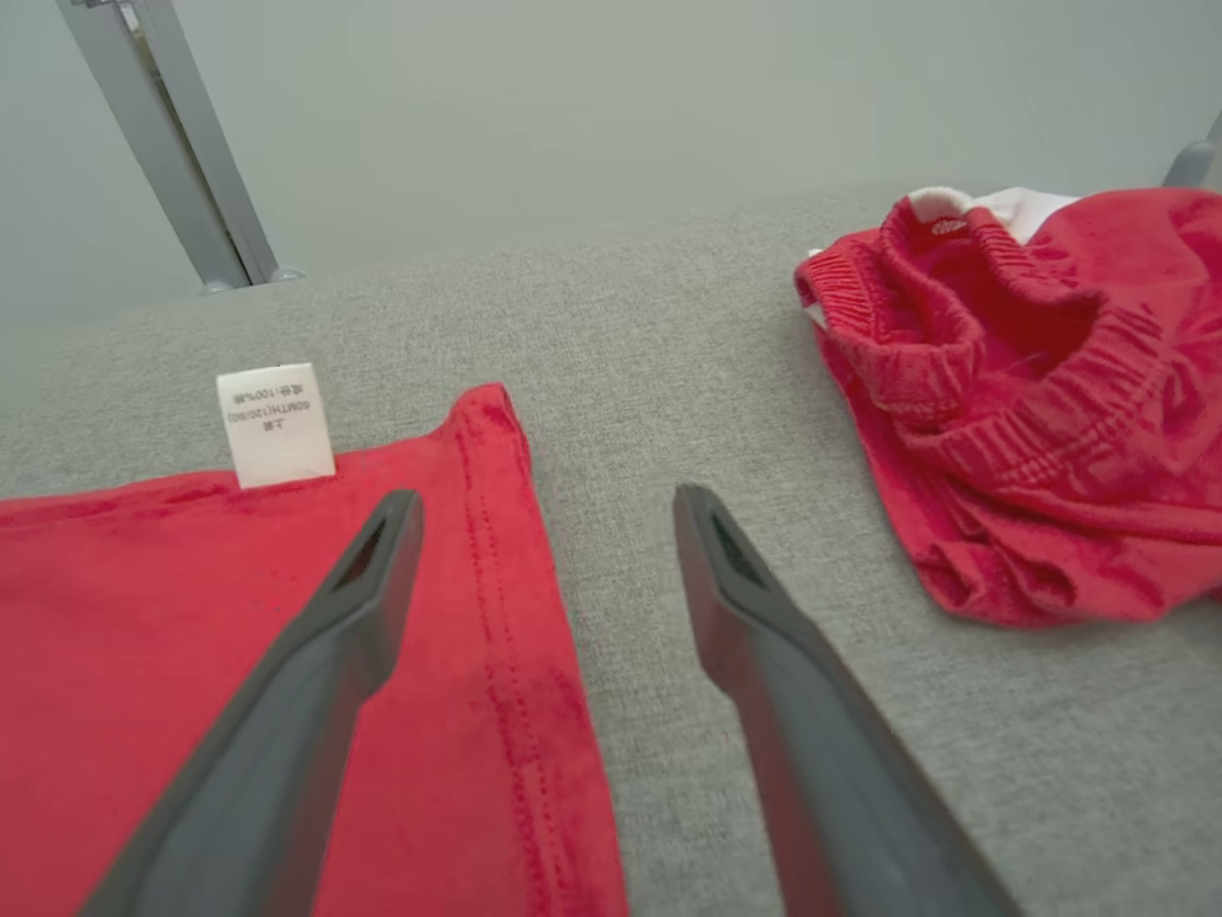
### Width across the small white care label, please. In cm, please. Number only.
2.7

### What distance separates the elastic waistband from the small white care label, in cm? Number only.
18.7

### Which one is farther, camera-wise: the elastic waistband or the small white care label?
small white care label

